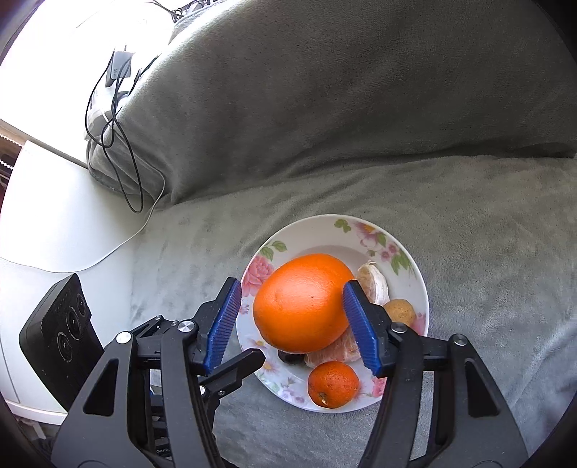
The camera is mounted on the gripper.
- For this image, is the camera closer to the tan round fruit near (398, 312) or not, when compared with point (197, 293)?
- Yes
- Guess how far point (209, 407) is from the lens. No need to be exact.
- Approximately 4 inches
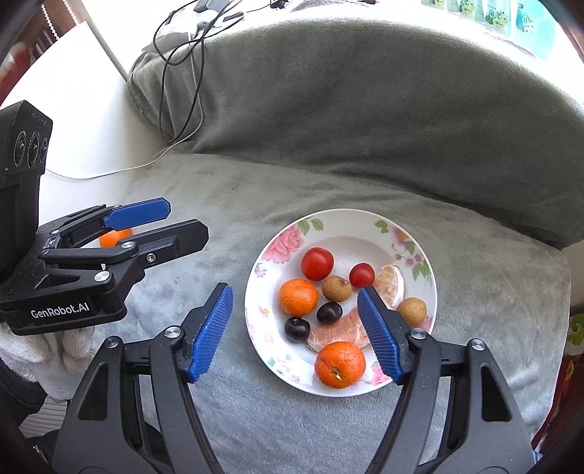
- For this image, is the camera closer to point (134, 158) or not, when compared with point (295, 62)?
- No
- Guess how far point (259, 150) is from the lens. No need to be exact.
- Approximately 14 inches
